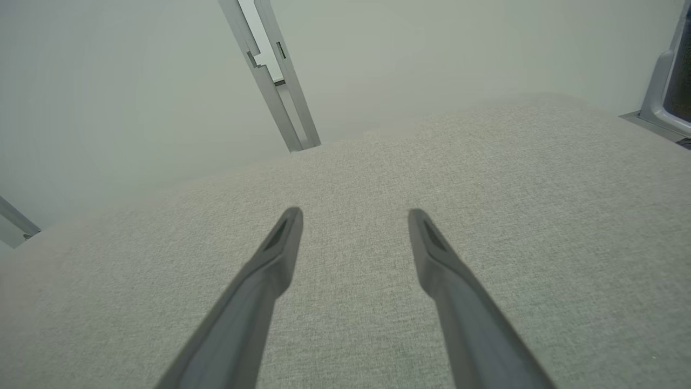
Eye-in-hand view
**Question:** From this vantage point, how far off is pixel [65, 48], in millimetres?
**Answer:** 574 mm

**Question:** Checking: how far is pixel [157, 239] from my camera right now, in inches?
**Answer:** 12.6 in

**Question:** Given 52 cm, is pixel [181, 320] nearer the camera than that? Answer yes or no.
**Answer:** yes

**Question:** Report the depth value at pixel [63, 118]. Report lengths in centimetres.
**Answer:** 66.0 cm

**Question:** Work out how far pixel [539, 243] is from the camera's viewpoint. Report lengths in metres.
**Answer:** 0.188 m

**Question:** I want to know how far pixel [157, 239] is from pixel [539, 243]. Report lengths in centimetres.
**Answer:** 39.2 cm

